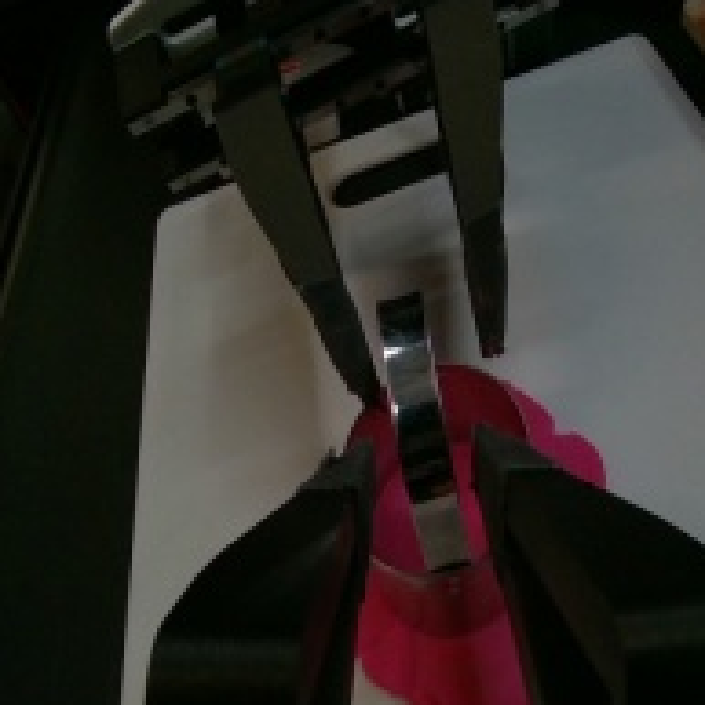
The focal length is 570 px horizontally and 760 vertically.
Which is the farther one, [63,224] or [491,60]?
[63,224]

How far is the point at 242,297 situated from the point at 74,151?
200 mm

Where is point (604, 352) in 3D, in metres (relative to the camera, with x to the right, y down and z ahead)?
(0.100, 0.000, 0.220)

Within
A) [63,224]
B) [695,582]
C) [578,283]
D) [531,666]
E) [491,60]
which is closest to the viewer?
[695,582]

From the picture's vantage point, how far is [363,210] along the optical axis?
0.300 m

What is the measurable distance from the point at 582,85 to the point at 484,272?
16.4 cm

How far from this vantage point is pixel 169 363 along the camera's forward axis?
27.9cm

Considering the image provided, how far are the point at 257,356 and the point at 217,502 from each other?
57 mm

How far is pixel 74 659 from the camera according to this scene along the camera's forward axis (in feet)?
0.695

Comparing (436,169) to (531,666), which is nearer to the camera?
(531,666)

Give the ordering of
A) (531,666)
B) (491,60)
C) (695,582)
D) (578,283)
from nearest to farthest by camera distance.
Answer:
(695,582) < (531,666) < (491,60) < (578,283)

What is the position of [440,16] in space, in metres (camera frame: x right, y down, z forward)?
(0.026, -0.073, 0.167)

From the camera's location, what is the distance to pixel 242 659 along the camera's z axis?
0.071 meters

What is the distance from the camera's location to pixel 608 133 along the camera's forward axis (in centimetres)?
28.4

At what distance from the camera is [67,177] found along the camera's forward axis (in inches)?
15.55

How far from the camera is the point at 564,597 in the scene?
0.281 ft

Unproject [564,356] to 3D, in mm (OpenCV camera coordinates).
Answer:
(85, 1, 224)

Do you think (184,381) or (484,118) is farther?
(184,381)

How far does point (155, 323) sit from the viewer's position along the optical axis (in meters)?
0.297

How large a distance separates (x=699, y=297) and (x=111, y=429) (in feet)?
0.843

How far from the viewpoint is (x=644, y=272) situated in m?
0.234

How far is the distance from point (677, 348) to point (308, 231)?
0.144m

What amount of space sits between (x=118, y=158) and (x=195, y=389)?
183mm
